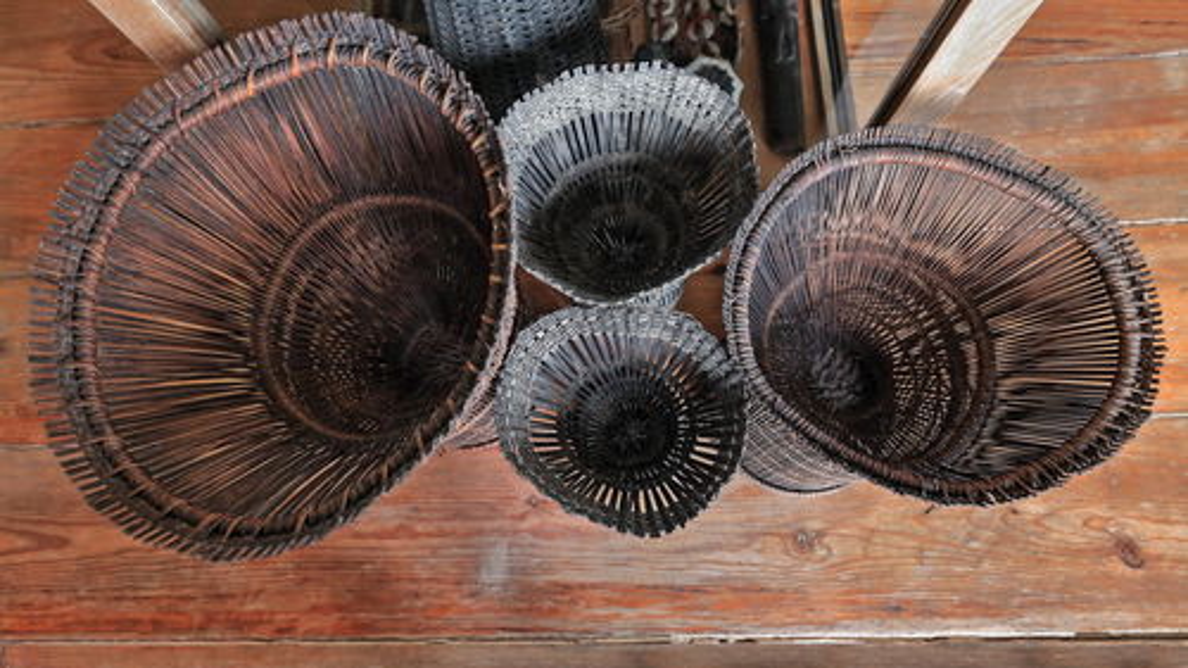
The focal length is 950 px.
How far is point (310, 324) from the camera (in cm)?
77.6
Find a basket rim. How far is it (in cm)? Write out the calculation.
Pixel: (122, 179)
Opposite edges: (103, 512), (383, 22)
Apparent span = √((383 - 103)² + (512 - 22)²) = 564 px
True span ≈ 38.1 cm
Depth = focal length × true span / apparent span = 950 × 38.1 / 564 = 64.2 cm
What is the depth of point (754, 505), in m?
0.84
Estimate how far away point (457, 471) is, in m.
0.86
